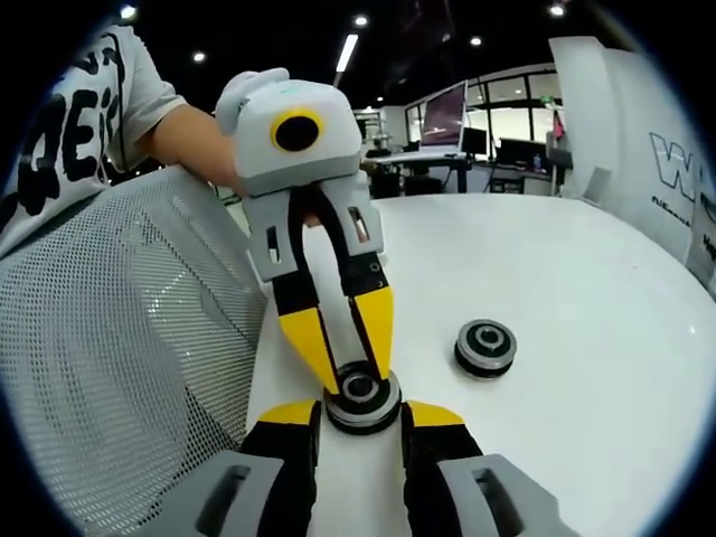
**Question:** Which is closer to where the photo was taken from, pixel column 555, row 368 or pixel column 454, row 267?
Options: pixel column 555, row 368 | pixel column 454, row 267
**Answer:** pixel column 555, row 368

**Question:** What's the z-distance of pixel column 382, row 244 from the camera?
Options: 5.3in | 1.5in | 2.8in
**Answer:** 5.3in

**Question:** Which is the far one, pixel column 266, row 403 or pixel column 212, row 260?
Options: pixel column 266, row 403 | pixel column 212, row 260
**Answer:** pixel column 212, row 260

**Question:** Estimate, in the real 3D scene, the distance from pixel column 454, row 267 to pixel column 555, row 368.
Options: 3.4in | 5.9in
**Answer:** 5.9in

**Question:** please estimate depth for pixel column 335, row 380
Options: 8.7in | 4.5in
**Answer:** 4.5in

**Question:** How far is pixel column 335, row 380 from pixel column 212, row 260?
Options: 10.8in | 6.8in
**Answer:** 6.8in

